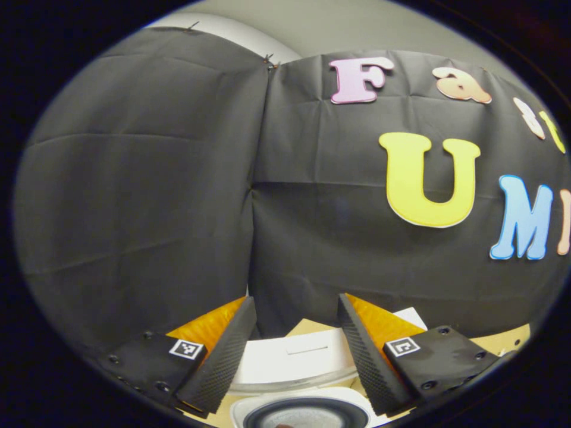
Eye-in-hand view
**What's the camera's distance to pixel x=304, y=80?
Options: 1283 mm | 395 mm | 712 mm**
712 mm

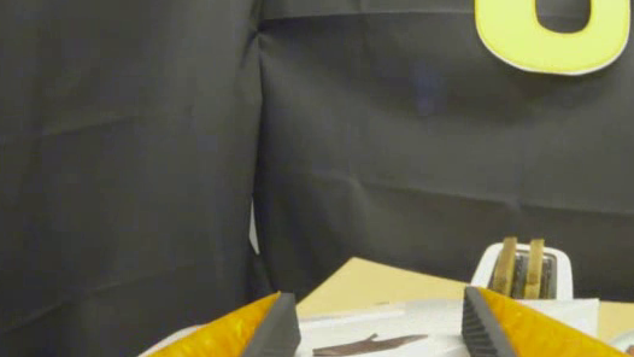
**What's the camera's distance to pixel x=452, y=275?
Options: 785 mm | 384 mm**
785 mm

